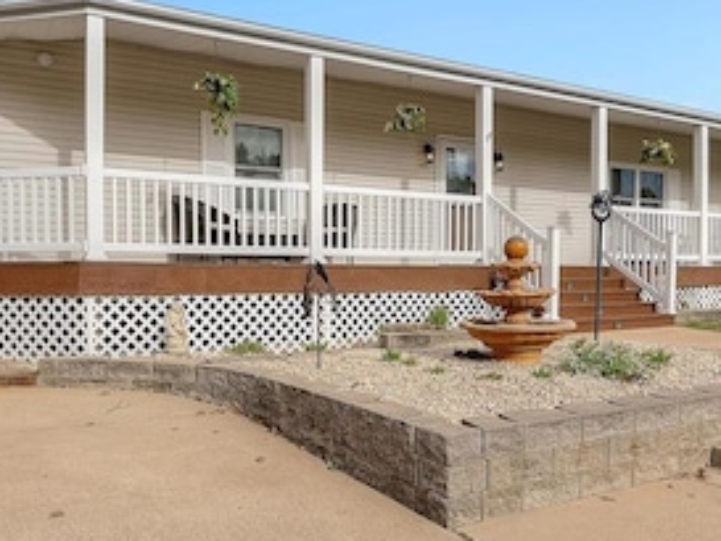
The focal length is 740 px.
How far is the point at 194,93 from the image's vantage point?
10.3 metres

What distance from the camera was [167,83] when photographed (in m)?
10.2

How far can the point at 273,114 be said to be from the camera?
1105 cm

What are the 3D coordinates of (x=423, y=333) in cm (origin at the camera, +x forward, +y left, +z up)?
(812, -68, -71)

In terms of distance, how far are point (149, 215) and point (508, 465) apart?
6.58m

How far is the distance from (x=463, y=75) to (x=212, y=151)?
371 cm

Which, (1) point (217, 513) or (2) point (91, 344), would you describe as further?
(2) point (91, 344)

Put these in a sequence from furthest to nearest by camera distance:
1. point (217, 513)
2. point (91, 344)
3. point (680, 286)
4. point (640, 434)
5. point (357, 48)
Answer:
point (680, 286) → point (357, 48) → point (91, 344) → point (640, 434) → point (217, 513)

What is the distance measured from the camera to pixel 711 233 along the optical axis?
13.4 metres

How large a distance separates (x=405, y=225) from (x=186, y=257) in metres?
2.86

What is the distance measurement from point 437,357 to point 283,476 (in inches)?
103

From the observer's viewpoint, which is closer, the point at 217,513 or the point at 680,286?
the point at 217,513

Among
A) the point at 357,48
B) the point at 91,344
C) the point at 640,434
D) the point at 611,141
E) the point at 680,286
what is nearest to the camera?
the point at 640,434

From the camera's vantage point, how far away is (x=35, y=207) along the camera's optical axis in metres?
7.73

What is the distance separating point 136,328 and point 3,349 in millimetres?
1431

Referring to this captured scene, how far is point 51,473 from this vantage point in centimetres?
431

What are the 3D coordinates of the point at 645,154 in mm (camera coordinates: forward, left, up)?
(13291, -4926, 1985)

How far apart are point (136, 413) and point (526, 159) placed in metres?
9.57

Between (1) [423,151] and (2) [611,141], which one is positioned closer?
(1) [423,151]

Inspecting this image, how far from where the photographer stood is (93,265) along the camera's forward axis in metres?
7.36

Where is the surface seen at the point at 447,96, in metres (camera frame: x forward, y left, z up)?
(12.49, -1.40, 2.85)

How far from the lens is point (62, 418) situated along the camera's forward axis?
18.6 ft

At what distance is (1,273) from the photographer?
7515 mm
